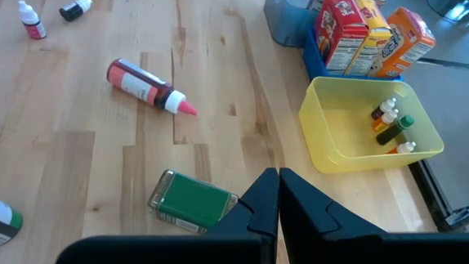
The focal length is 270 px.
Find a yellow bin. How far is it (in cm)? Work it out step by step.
Position in the image: (342, 100)
Endpoints: (302, 127), (426, 115)
Size in pixels = sqrt((426 - 302)^2 + (127 - 115)^2) = 125 px
Physical size: about 18.8 cm
Depth = focal length * physical size / size in pixels = 270 * 18.8 / 125 = 40.6 cm
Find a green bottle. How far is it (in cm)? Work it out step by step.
Position in the image: (386, 136)
Endpoints: (378, 142), (412, 116)
Size in pixels = sqrt((412 - 378)^2 + (142 - 116)^2) = 43 px
Physical size: about 6.6 cm
Depth = focal length * physical size / size in pixels = 270 * 6.6 / 43 = 41.4 cm
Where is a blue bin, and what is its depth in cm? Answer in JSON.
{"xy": [314, 64], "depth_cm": 42.9}
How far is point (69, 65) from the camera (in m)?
0.345
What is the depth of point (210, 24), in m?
0.462
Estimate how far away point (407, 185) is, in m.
0.402
